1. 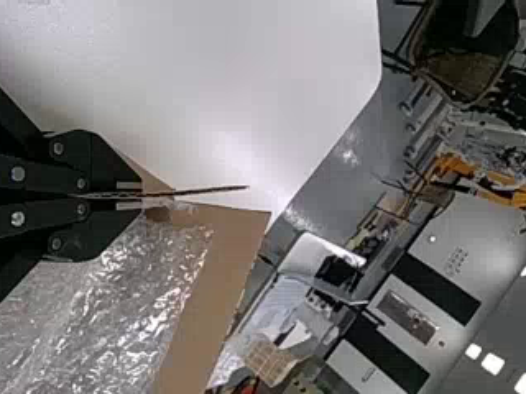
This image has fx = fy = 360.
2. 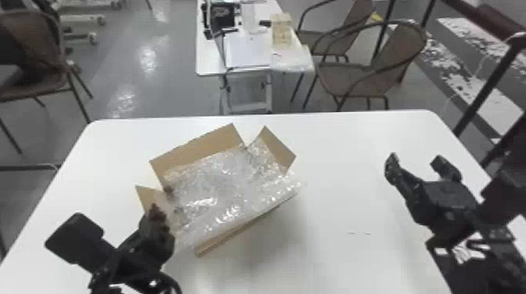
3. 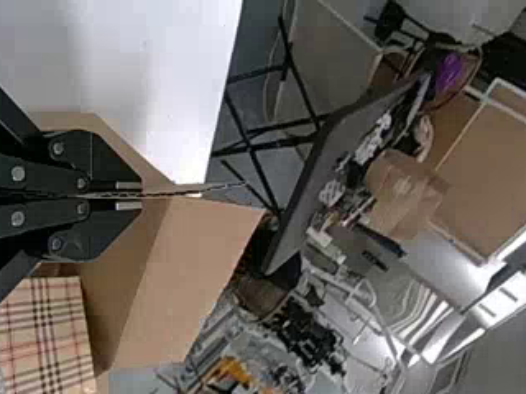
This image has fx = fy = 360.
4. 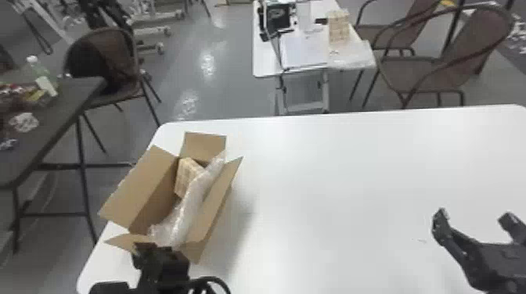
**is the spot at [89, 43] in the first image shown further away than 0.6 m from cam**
No

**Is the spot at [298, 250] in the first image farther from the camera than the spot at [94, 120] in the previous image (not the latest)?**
Yes

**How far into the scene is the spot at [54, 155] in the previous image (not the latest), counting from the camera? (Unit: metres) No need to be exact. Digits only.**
0.13

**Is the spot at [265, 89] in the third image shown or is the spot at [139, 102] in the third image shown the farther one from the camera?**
spot at [265, 89] in the third image shown

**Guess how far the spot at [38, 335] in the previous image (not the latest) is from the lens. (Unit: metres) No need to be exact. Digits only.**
0.32

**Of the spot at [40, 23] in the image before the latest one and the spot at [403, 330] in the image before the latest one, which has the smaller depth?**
spot at [40, 23] in the image before the latest one

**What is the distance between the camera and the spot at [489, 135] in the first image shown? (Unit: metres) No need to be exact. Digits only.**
4.28

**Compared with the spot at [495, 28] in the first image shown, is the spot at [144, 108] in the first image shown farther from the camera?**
No

